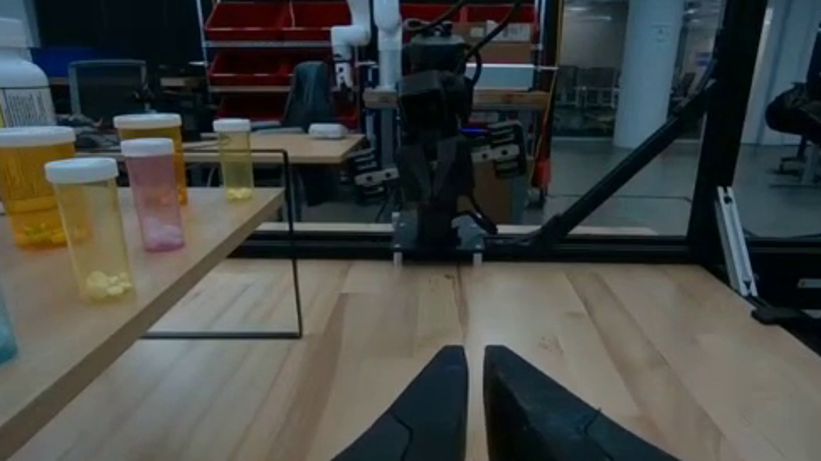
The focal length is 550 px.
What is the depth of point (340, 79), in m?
2.55
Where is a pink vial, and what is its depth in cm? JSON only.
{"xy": [150, 152], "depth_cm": 29.7}
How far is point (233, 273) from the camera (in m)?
0.70
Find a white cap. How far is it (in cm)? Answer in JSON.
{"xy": [79, 169], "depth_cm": 22.7}
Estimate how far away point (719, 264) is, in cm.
73.6
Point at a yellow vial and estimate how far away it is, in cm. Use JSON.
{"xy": [22, 148], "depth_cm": 29.6}
